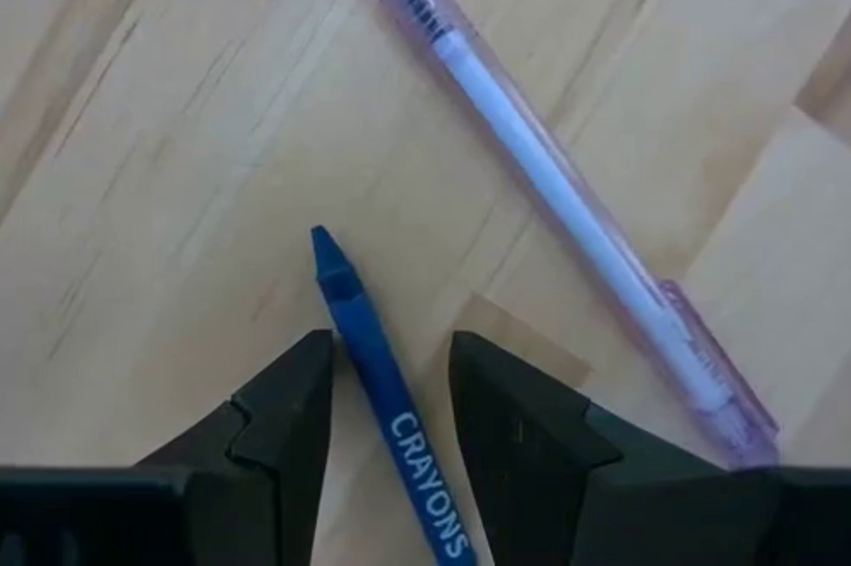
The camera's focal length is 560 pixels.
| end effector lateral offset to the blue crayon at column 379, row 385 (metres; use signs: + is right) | -0.004 |
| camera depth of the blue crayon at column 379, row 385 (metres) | 0.098 |
